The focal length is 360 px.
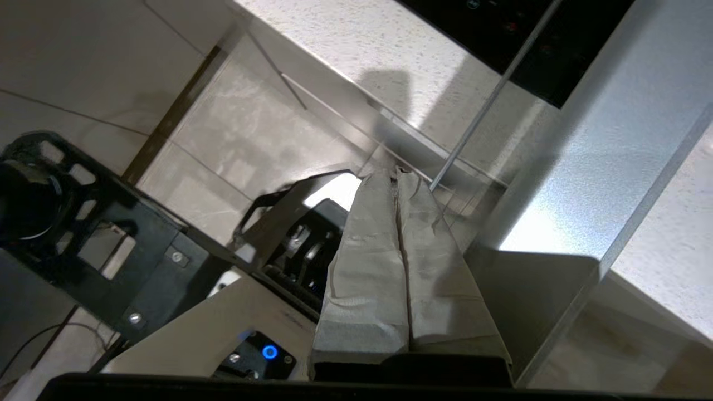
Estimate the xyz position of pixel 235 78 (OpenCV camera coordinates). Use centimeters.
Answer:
(-38.8, -39.4, 112.8)

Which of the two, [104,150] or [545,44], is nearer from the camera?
[545,44]

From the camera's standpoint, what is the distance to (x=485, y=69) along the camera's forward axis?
0.369m

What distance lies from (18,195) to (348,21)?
0.393 metres

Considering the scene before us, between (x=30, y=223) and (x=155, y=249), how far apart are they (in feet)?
0.421

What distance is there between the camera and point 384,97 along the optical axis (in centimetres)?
38.0

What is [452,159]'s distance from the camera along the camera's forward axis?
0.378 metres

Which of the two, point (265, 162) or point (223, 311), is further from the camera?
point (265, 162)

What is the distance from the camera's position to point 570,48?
35.2 centimetres

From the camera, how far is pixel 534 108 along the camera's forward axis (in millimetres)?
363

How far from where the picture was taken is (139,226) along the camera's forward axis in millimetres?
423

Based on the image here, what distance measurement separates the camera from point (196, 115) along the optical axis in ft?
3.805

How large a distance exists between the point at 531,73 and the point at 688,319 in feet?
0.953

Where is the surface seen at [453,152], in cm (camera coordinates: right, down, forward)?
(10.0, -5.3, 37.5)

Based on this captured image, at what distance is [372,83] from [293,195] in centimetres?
65.6

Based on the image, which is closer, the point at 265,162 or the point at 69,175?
the point at 69,175

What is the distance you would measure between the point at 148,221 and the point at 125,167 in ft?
2.656

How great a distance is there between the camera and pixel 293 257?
1017 millimetres

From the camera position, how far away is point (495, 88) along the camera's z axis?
0.369 m

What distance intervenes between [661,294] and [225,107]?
3.762ft

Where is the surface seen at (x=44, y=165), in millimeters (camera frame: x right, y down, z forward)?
(-351, -42, 397)
